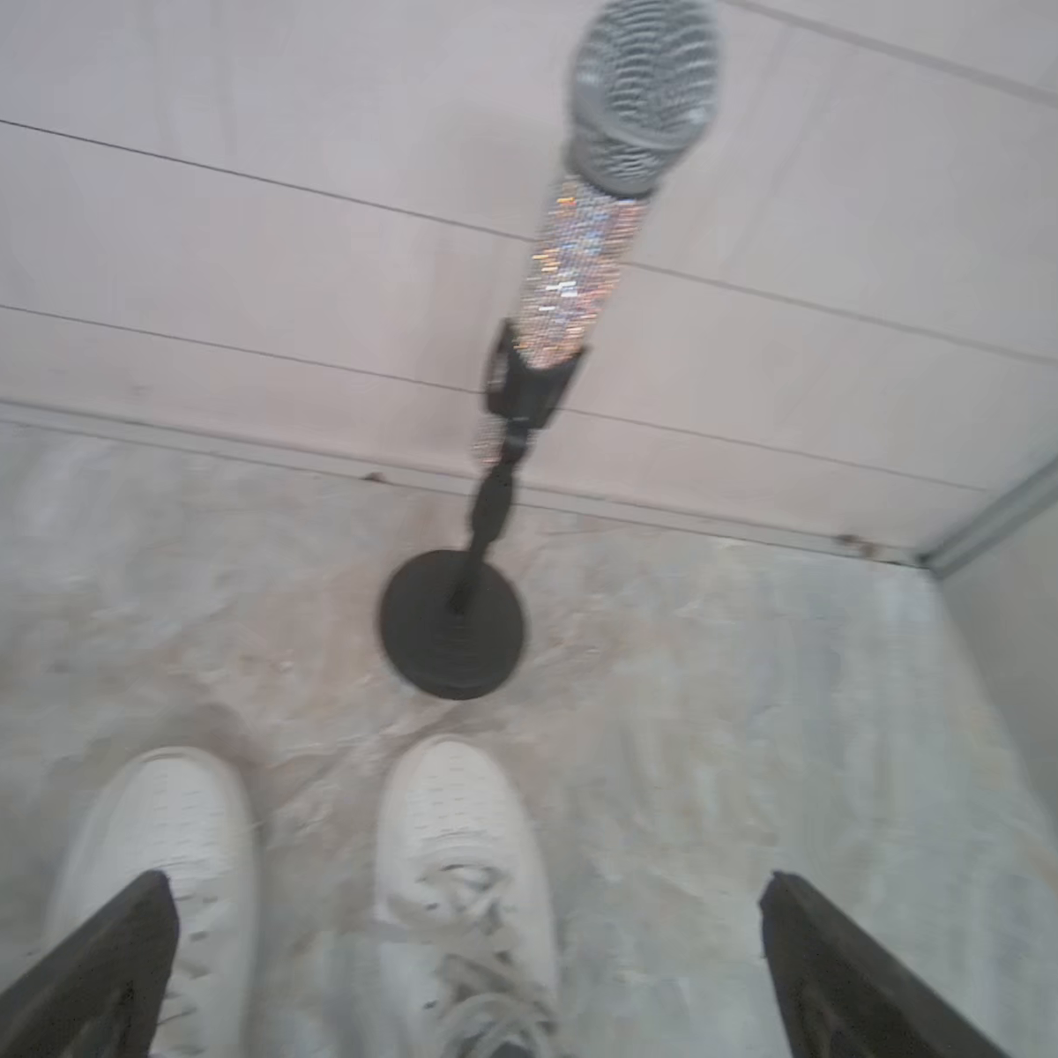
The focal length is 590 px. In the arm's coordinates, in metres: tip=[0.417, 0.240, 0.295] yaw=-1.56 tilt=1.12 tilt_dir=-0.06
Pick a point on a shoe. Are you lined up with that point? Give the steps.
Shoe: pixel (465, 931)
Going straight down, the gripper lands at: (392, 999)
Offset right in the picture ~ 0.034 m
Offset up in the picture ~ 0.026 m
Picture right, in the arm's axes = (cos(yaw), sin(yaw)) = (cos(-1.56), sin(-1.56)) = (0.011, -1.000)
Picture up, in the arm's axes = (-sin(yaw), cos(yaw)) = (1.000, 0.011)
Move = offset right * picture right + offset up * picture up = 0.034 * (0.011, -1.000) + 0.026 * (1.000, 0.011) = (0.026, -0.034) m
Goal = tip + move = (0.417, 0.240) + (0.026, -0.034) = (0.443, 0.206) m
Distance to move = sqrt(0.026**2 + (-0.034)**2) = 0.043 m
Lined up (within 0.02 m)? 0.043 >= 0.02, so no
